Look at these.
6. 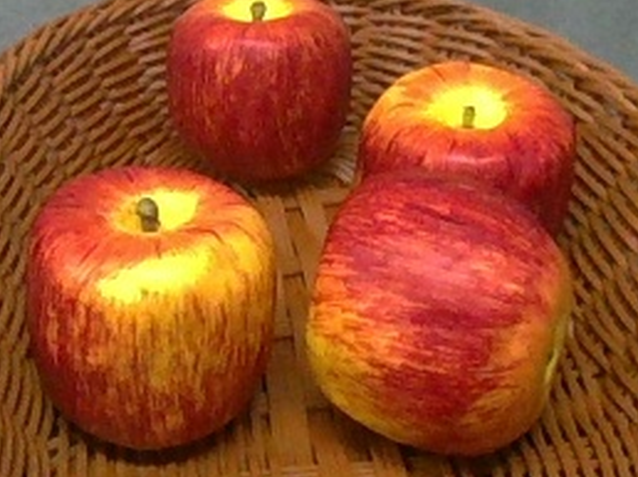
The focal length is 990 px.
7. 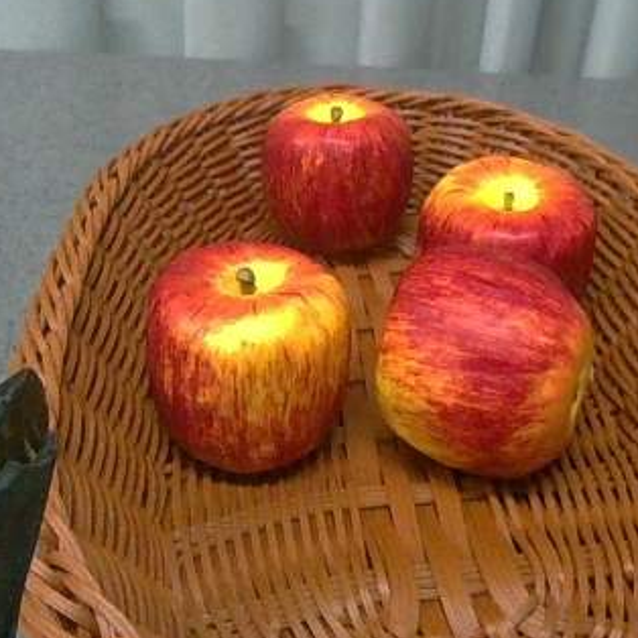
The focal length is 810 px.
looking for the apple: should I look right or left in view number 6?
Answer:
left
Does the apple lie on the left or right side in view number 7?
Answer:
right
